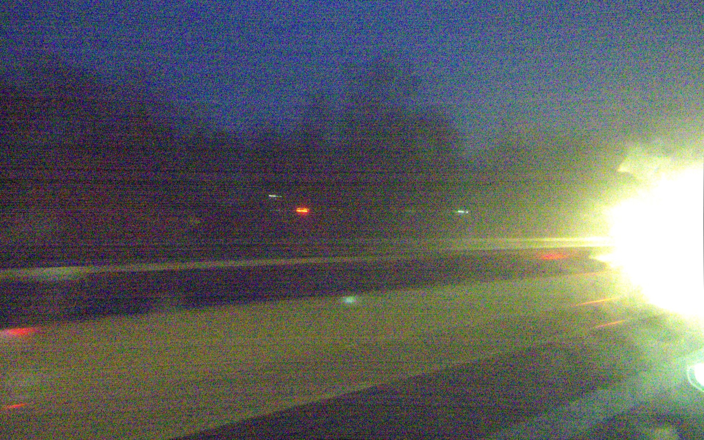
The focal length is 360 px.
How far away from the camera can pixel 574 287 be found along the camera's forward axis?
5.36 meters

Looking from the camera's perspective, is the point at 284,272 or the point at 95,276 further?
the point at 284,272

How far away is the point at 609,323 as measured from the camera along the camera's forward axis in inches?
212

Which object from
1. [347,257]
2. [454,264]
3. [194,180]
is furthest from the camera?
[194,180]

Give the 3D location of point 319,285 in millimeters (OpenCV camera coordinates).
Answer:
(-504, 867, 5154)

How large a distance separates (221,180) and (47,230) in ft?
40.8

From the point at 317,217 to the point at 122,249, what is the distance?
1876 centimetres

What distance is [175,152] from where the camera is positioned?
3096cm

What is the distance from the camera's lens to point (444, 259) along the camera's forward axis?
6433mm

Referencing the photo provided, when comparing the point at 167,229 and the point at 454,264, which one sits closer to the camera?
the point at 454,264

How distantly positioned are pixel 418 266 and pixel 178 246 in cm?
1709

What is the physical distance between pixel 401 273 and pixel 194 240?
1662cm

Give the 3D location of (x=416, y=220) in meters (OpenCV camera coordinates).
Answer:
(6.87, -0.25, 40.24)

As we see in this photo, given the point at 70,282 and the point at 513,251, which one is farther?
the point at 513,251

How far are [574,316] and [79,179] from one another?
29.9m

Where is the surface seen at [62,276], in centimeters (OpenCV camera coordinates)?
(-299, 53, 369)

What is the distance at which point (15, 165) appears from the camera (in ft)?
72.0

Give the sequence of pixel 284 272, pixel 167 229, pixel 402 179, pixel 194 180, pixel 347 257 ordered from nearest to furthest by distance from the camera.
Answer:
pixel 284 272 < pixel 347 257 < pixel 167 229 < pixel 194 180 < pixel 402 179

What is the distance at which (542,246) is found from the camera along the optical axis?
8032 mm

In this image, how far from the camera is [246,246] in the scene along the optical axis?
71.0ft

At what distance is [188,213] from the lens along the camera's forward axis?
98.3ft

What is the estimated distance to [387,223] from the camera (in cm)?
3754

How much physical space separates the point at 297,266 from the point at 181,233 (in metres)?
21.2
